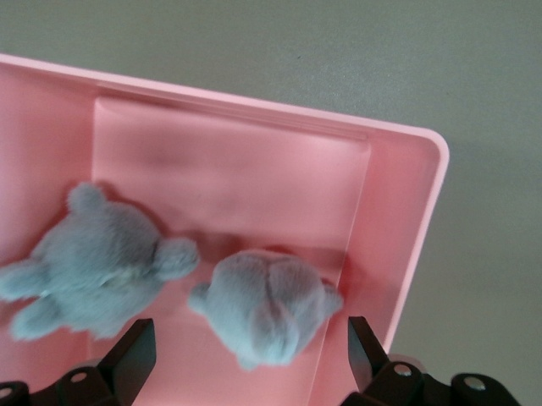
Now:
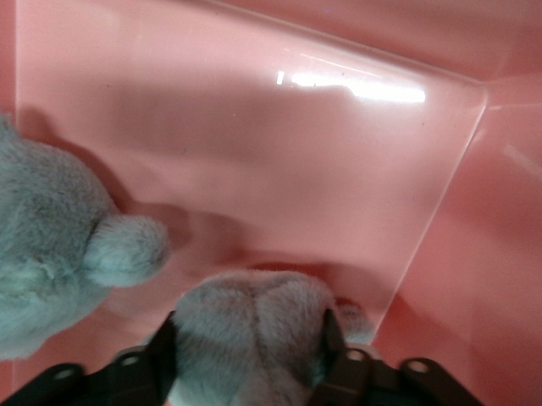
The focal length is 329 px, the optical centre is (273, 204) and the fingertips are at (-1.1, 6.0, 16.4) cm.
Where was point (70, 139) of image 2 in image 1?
[127, 197]
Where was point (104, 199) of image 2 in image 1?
[156, 230]
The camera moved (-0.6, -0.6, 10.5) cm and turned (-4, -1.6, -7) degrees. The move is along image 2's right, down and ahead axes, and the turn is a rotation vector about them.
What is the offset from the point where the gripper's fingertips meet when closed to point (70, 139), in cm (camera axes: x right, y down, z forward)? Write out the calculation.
In image 1: (127, 197)
Lens distortion: small
With the camera's turn undone = (127, 197) rotated by (4, 1.6, 7) degrees = (140, 157)
Parallax in x = 140 - 70 = 70 px
Pixels from centre = 140 - 273 = -133 px
Depth = (focal length * move right - pixels from centre * move ahead) / parallax = (329 * (-0.6) - (-133) * 10.5) / 70 = (-197.4 - (-1396.5)) / 70 = 1199.1 / 70 = 17.1 cm
Right of the camera = (x - centre x) * depth / focal length = (70 - 273) * 17.1 / 329 = -10.6 cm
Down from the camera = (y - centre y) * depth / focal length = (139 - 204) * 17.1 / 329 = -3.4 cm
Offset = (right, down, depth) - fingertips = (-10.6, -3.4, 17.1) - (-1.1, 6.0, 16.4) = (-9.5, -9.4, 0.7) cm
If I closed now, would that point be between the fingertips? no
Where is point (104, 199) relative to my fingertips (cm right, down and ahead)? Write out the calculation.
In image 1: (156, 230)
Lens distortion: small
With the camera's turn undone = (156, 230) rotated by (4, 1.6, 7) degrees = (166, 193)
Parallax in x = 166 - 104 = 62 px
Pixels from centre = 166 - 273 = -107 px
Depth = (focal length * move right - pixels from centre * move ahead) / parallax = (329 * (-0.6) - (-107) * 10.5) / 62 = (-197.4 - (-1123.5)) / 62 = 926.1 / 62 = 14.9 cm
Right of the camera = (x - centre x) * depth / focal length = (104 - 273) * 14.9 / 329 = -7.7 cm
Down from the camera = (y - centre y) * depth / focal length = (199 - 204) * 14.9 / 329 = -0.2 cm
Offset = (right, down, depth) - fingertips = (-7.7, -0.2, 14.9) - (-1.1, 6.0, 16.4) = (-6.6, -6.2, -1.5) cm
If I closed now, would that point be between the fingertips? no
